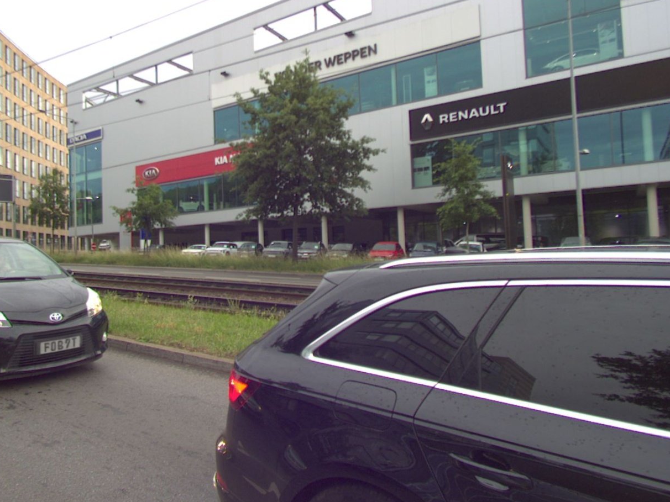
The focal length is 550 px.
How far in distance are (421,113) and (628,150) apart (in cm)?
1160

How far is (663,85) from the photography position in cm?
3050

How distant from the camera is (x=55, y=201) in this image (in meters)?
42.8

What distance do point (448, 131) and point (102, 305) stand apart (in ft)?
107

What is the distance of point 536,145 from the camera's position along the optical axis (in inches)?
3320

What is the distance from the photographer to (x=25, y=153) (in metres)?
72.7

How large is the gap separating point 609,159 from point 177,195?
1308 inches

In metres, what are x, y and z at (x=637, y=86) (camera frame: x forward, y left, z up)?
(31.13, -15.51, 8.39)

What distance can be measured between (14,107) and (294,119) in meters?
61.9

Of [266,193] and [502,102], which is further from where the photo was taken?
[502,102]

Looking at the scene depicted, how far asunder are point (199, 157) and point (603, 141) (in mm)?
30049

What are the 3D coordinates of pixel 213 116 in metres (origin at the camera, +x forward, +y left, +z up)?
(46.43, 10.56, 11.33)

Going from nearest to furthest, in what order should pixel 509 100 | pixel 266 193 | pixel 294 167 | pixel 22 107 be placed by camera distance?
pixel 294 167 < pixel 266 193 < pixel 509 100 < pixel 22 107

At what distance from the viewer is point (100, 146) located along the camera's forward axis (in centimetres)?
5425

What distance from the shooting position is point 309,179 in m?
27.5

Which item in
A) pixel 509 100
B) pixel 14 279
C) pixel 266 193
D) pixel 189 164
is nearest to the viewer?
pixel 14 279

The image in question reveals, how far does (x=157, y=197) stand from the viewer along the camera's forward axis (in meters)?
36.4

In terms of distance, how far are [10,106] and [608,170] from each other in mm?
70153

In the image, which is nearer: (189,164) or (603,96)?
(603,96)

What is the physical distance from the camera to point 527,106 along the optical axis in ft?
110

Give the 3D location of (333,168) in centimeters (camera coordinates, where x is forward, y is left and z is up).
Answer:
(3013, 13, 436)

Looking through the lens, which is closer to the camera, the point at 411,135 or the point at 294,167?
the point at 294,167

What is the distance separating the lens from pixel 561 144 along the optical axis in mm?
32987
